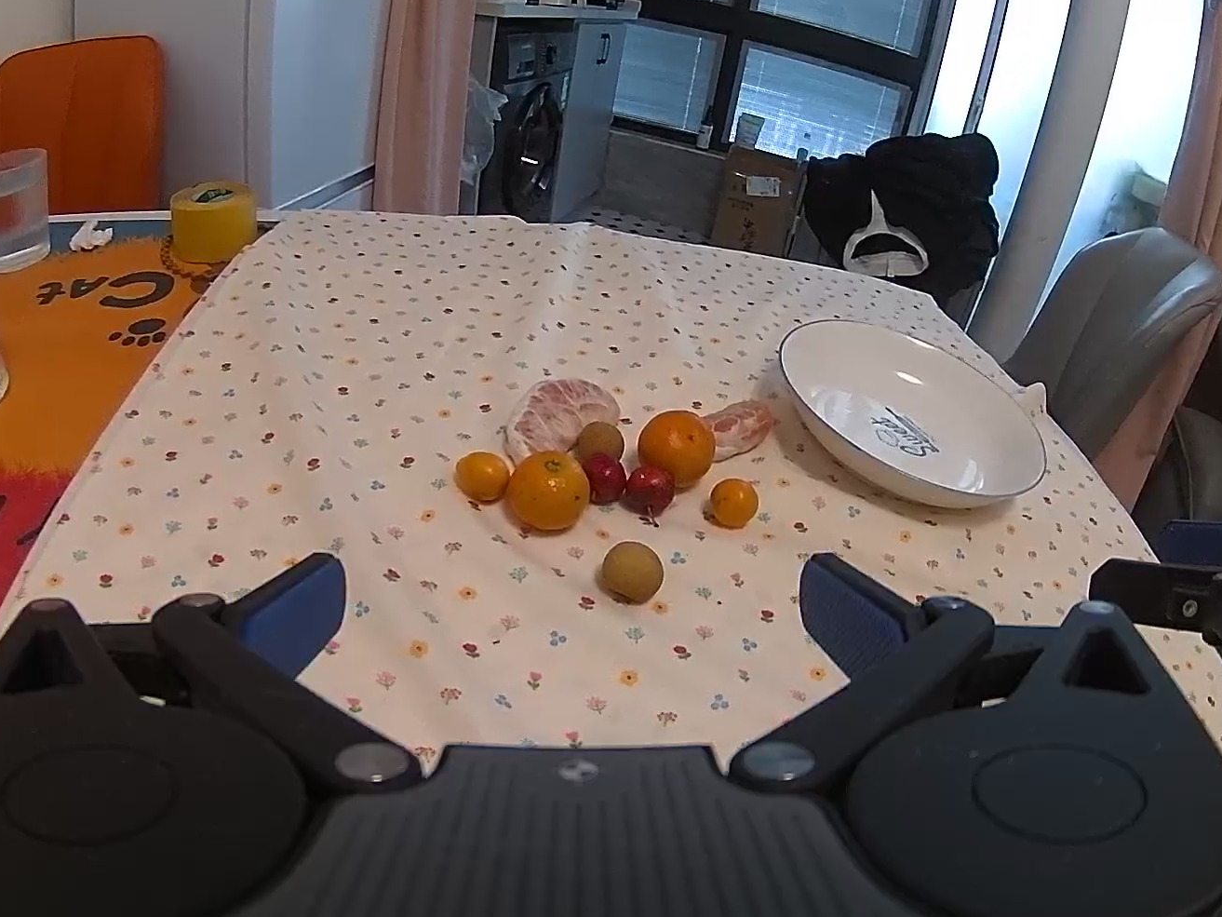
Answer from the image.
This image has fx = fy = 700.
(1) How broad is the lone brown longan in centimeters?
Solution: 2.9 centimeters
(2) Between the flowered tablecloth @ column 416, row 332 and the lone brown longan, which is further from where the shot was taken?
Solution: the flowered tablecloth
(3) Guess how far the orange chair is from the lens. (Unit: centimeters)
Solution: 85.8 centimeters
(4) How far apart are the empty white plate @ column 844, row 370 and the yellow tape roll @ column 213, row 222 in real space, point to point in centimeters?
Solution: 52.2 centimeters
